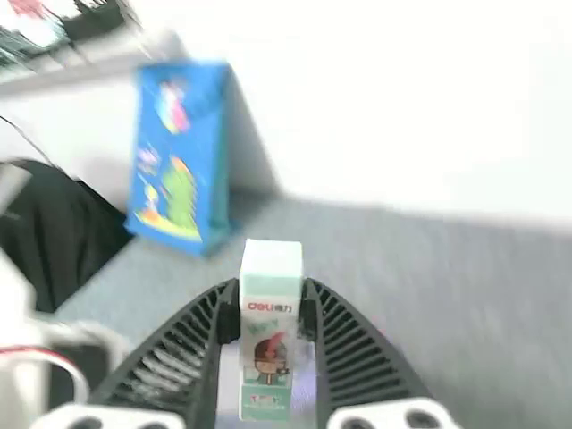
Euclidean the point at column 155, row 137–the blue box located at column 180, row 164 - 74 mm
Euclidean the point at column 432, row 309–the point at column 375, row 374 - 350 mm
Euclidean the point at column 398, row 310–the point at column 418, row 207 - 162 mm
